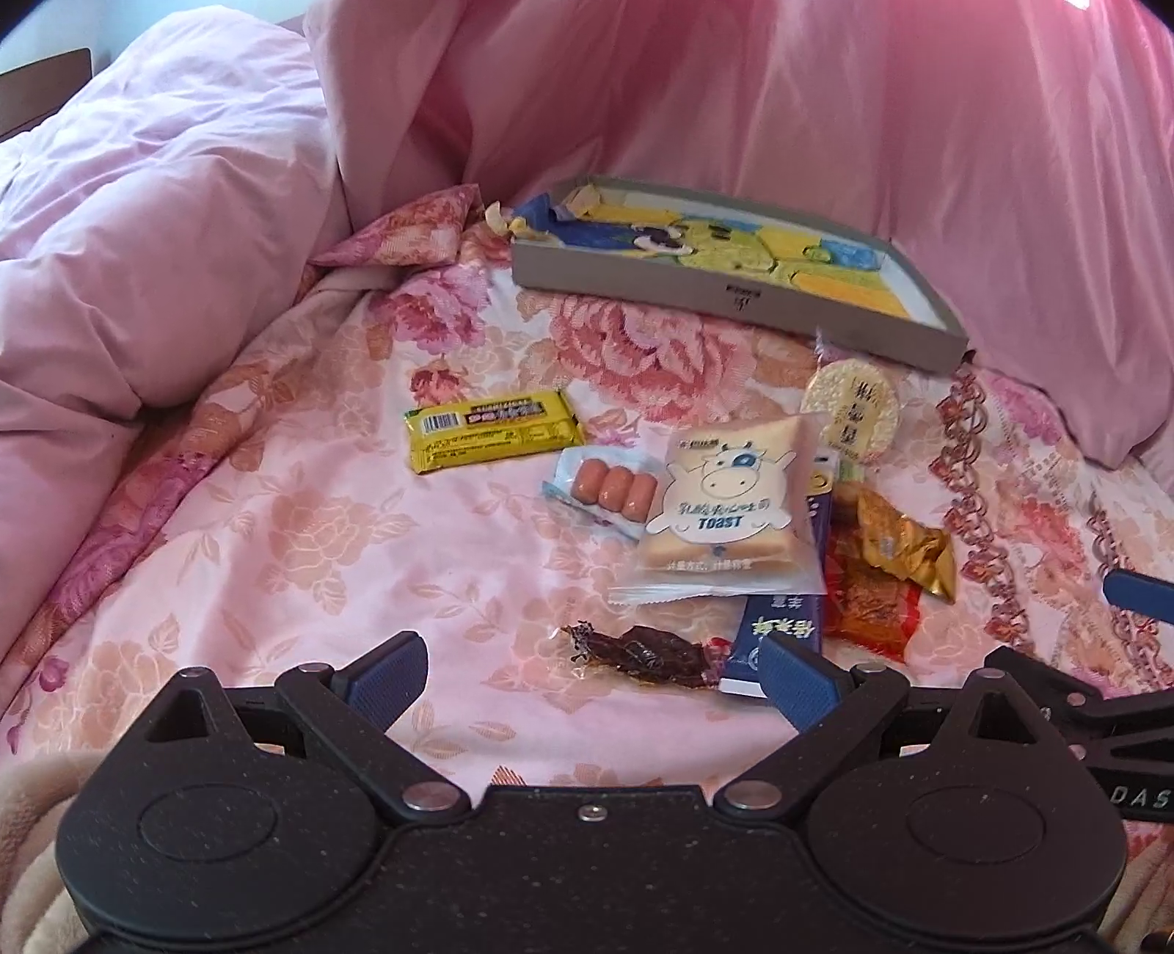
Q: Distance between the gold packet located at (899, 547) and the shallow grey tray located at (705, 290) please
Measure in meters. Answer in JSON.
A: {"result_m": 0.211}
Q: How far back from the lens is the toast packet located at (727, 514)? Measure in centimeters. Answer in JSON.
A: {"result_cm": 26.8}
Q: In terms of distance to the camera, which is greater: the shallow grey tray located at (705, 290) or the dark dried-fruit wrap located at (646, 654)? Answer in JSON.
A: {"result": "shallow grey tray"}
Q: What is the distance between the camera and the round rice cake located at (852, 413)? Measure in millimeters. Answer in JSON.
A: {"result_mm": 346}
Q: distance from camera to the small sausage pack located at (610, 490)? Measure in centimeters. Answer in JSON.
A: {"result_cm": 31.3}
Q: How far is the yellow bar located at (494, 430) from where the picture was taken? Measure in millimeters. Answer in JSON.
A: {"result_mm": 340}
